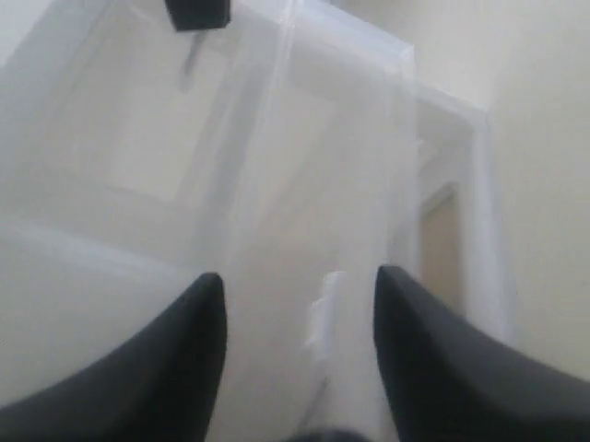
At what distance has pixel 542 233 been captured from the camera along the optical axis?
0.717ft

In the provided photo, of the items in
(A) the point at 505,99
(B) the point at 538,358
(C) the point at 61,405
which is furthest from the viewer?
(A) the point at 505,99

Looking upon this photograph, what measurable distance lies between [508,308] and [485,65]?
0.560 ft

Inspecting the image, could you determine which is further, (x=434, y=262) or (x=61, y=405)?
(x=434, y=262)

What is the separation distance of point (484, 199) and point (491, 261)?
40mm

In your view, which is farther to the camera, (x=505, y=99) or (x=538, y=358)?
(x=505, y=99)

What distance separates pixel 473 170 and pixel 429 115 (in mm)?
46

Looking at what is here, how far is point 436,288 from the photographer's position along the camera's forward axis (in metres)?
0.272

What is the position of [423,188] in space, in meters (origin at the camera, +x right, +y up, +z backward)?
(0.087, 0.008, -0.304)

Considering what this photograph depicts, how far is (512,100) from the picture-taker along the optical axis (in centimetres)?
27.1

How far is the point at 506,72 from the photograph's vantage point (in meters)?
0.286

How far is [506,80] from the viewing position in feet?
0.930

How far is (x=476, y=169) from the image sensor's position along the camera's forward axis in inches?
10.90

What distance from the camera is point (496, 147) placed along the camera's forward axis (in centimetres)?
27.1

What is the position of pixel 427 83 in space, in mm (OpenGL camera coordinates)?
(111, 97, -378)

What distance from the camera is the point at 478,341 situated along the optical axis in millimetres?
86

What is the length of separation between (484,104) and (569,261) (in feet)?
0.428
